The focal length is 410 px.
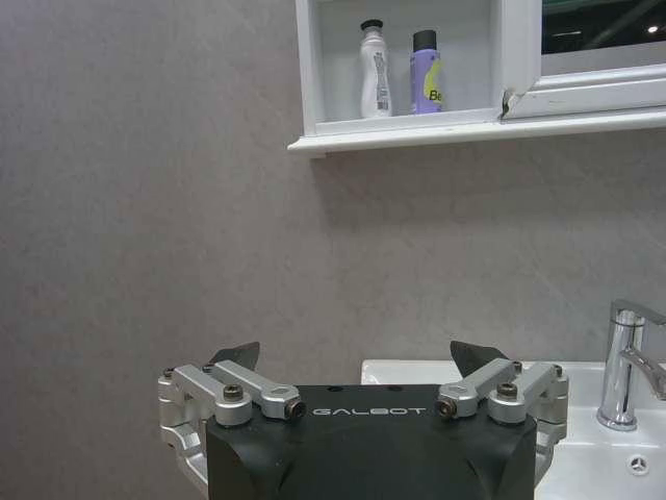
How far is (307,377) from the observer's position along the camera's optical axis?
0.768 meters

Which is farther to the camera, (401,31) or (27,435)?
(27,435)

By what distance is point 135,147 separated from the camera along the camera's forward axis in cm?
75.7

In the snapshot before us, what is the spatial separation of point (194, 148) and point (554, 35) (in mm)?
605

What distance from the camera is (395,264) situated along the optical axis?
0.699 meters

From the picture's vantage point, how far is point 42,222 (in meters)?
0.824

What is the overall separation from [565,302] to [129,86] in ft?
2.790

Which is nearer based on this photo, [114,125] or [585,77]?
[585,77]

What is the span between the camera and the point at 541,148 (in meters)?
0.629

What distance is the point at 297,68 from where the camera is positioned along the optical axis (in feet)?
2.236

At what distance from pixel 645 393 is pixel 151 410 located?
911 mm

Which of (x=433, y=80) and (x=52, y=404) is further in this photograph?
(x=52, y=404)

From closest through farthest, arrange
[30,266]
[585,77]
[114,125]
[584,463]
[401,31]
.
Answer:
[585,77], [584,463], [401,31], [114,125], [30,266]

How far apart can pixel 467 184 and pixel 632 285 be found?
0.996 ft

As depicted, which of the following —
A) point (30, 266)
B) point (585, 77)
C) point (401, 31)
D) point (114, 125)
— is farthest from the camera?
point (30, 266)

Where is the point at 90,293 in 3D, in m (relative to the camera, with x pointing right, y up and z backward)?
(-0.503, -0.076, -0.830)

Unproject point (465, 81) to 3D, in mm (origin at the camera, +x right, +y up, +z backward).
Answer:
(206, 275, -638)

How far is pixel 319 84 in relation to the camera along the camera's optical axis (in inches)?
24.79

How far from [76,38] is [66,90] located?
0.315 ft

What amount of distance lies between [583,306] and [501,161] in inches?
10.67

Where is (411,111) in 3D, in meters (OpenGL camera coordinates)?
(0.119, 0.224, -0.628)

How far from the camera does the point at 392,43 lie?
64.7 cm

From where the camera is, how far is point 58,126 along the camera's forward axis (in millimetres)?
780
